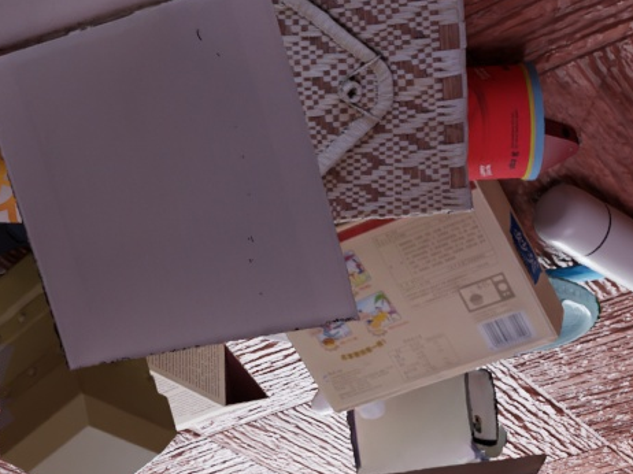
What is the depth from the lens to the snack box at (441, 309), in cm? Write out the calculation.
Edges: (286, 336), (534, 251)
Physical size across the line of sight ≈ 20.7 cm
Apparent size = √((534 − 286)² + (336 − 251)²) = 262 px
Focal length ≈ 1260 px
Depth = focal length × physical size / apparent size = 1260 × 20.7 / 262 = 99.5 cm
